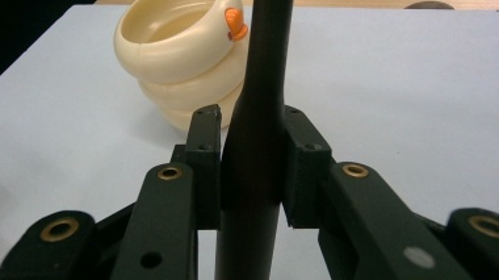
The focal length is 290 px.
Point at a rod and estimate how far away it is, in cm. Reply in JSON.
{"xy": [254, 155], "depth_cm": 8.6}
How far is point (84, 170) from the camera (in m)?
0.28
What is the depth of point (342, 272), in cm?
7.1
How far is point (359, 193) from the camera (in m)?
0.07
